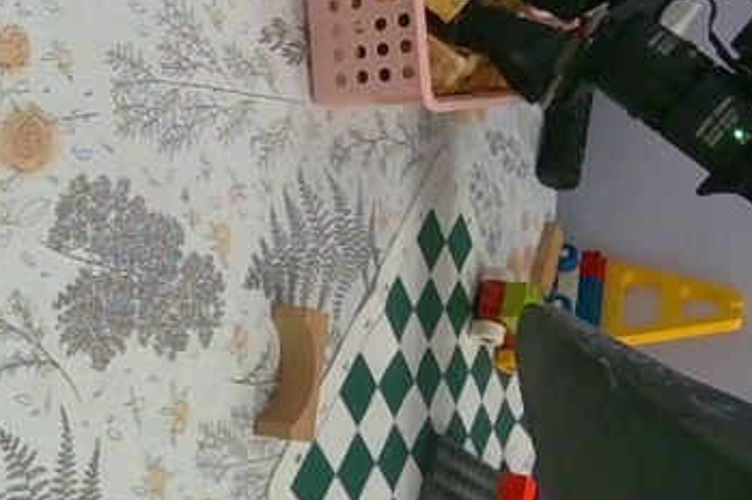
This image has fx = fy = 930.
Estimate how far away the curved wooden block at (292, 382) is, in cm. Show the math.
True size ≈ 7.5 cm
Opposite edges: (284, 438), (303, 308)
Size in pixels = √((303 - 284)² + (438 - 308)²) = 131 px
Distance from the camera = focal length · true size / size in pixels = 930 · 7.5 / 131 = 53.2 cm
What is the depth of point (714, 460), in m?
0.085
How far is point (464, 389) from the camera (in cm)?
75.9
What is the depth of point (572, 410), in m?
0.123
